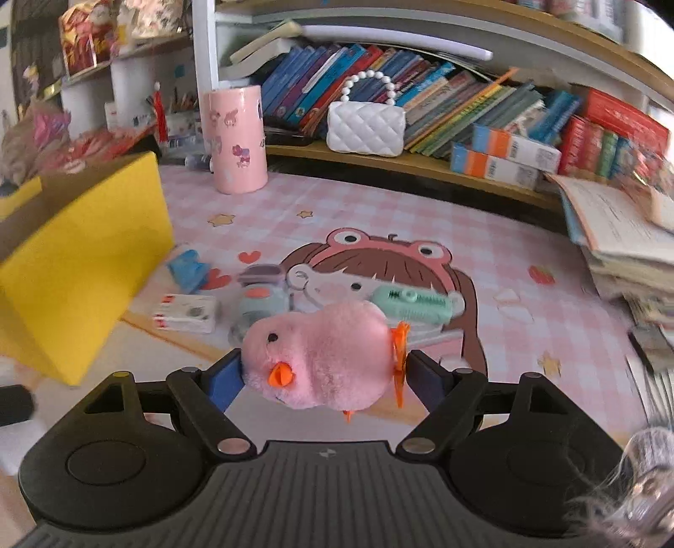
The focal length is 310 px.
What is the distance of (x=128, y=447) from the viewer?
0.160 feet

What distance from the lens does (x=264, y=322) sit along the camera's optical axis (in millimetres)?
130

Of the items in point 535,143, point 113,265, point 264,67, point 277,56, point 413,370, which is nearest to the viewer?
point 413,370

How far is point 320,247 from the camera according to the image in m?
0.346

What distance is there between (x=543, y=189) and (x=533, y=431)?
0.502 meters

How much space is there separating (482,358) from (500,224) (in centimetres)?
26.3

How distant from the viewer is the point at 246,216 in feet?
1.330

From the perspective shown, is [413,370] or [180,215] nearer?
[413,370]

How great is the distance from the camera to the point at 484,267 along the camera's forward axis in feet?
1.054

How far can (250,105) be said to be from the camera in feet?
1.283

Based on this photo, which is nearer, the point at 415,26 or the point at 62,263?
the point at 62,263

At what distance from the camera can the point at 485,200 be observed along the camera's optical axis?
45.9 centimetres

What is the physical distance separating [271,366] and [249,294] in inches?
4.53

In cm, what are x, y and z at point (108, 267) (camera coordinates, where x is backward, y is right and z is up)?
(-23.4, -19.5, 1.1)

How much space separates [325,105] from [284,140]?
0.102 m

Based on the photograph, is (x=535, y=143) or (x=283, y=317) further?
(x=535, y=143)

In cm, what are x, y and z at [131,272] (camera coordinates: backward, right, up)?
(-27.0, -19.2, 0.6)

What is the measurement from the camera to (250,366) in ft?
0.395

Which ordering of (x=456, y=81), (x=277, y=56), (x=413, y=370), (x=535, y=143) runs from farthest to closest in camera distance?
(x=277, y=56)
(x=456, y=81)
(x=535, y=143)
(x=413, y=370)

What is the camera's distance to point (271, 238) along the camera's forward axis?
361 millimetres

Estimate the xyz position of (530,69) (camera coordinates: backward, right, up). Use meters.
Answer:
(-0.372, 0.364, 0.372)

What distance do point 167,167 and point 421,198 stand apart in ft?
1.751

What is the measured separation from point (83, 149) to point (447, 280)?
0.901m
